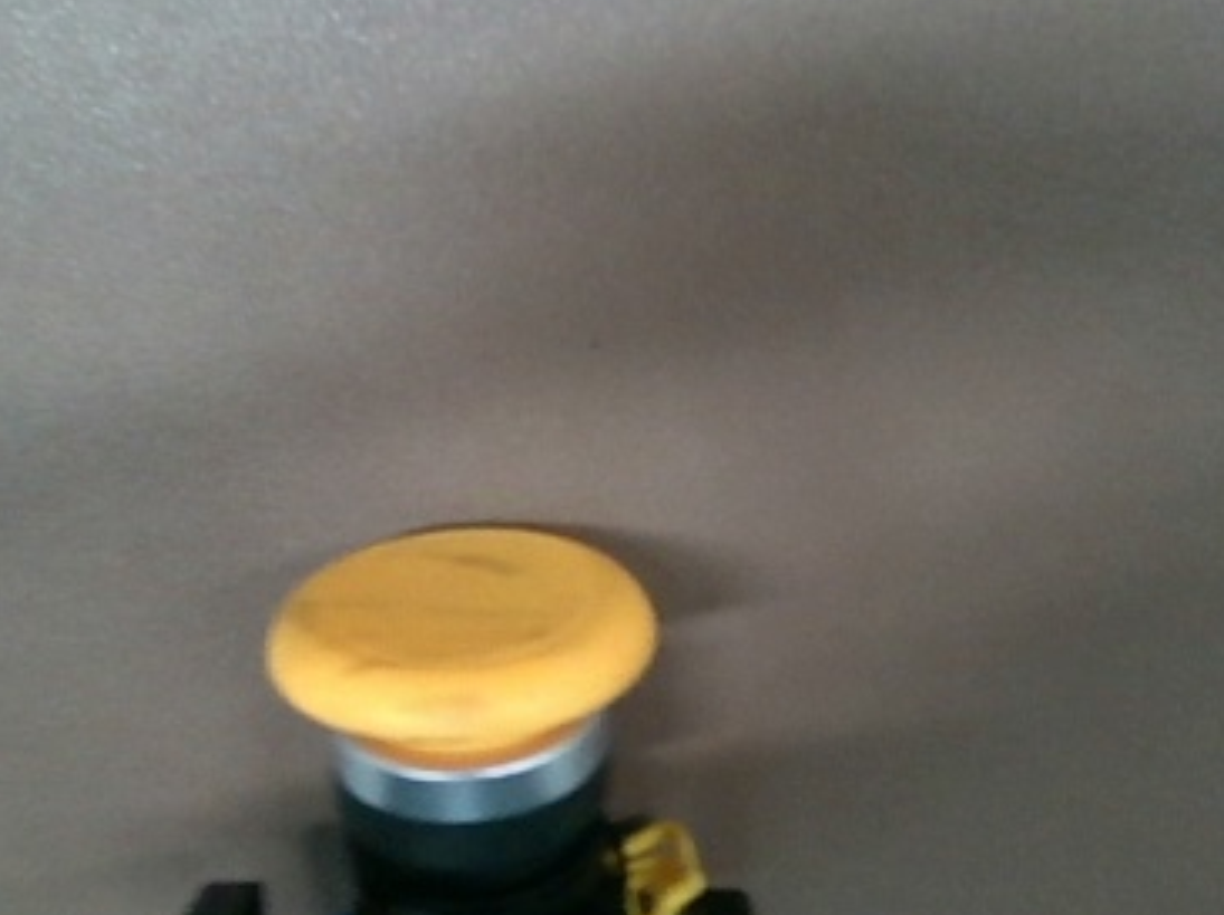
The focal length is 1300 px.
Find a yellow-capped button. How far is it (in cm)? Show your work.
Pixel: (451, 648)
Opposite edges: (269, 648), (652, 648)
Apparent size = 652 - 269 = 383 px
Physical size: about 3.7 cm
Depth = focal length * physical size / apparent size = 1300 * 3.7 / 383 = 12.6 cm
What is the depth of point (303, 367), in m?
0.14
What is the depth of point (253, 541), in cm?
15.2
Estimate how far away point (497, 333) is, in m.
0.14
